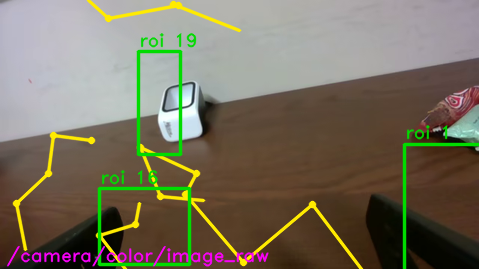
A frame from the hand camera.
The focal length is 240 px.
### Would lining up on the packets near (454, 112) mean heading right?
Yes

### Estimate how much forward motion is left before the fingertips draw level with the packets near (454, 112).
237 mm

